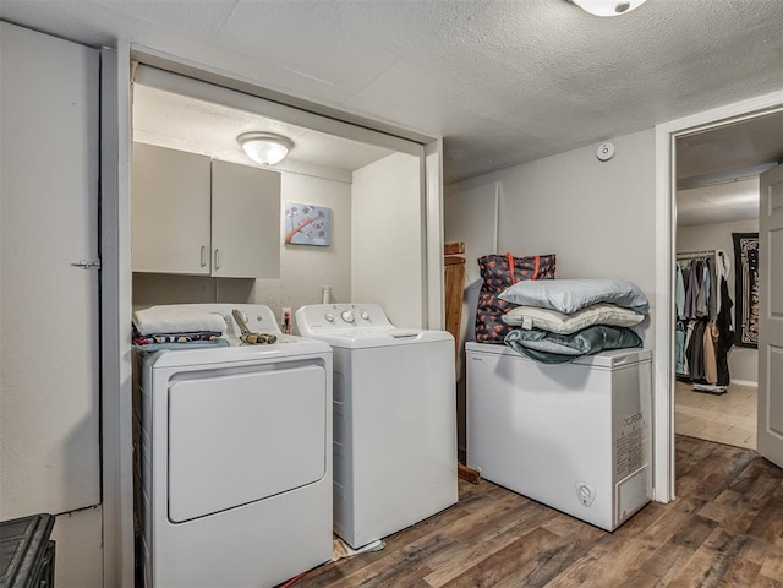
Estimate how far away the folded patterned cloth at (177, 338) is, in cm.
164.8
